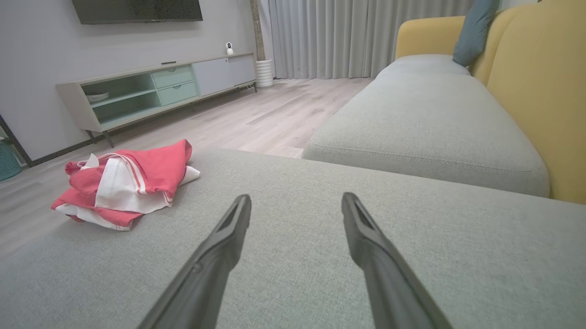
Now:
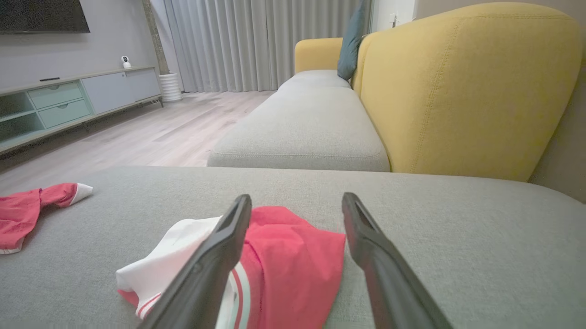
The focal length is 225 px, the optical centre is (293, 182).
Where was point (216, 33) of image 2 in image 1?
[313, 17]
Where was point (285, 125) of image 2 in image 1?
[399, 118]
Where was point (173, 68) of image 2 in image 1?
[269, 54]
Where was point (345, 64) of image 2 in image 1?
[467, 46]
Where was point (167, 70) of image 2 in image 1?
[264, 56]
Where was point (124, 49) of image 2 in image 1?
[228, 36]
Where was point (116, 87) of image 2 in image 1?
[220, 72]
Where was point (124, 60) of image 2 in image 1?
[228, 46]
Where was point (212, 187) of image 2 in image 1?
[322, 189]
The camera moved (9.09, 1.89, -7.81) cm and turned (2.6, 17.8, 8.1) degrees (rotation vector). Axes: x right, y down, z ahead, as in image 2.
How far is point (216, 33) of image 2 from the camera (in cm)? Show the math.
Match in image 1: (313, 17)
Lens distortion: small
Corrected for the turn = (313, 17) rotated by (-2.6, -17.8, -8.1) degrees = (220, 30)
Parallax in x = 220 − 216 = 4 px, too small to triangulate
Depth ≈ 342.1 cm
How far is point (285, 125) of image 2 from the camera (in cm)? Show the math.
Match in image 1: (399, 118)
Lens distortion: small
Corrected for the turn = (399, 118) rotated by (-2.6, -17.8, -8.1) degrees = (314, 125)
Parallax in x = 314 − 285 = 29 px
Pixels from centre = 314 − 293 = 21 px
Depth = (focal length × move right − pixels from centre × move ahead) ÷ parallax = (225 × 9.09 − 21 × (-7.81)) ÷ 29 = (2045.25 − (-164.01)) ÷ 29 = 2209.26 ÷ 29 = 76.2 cm
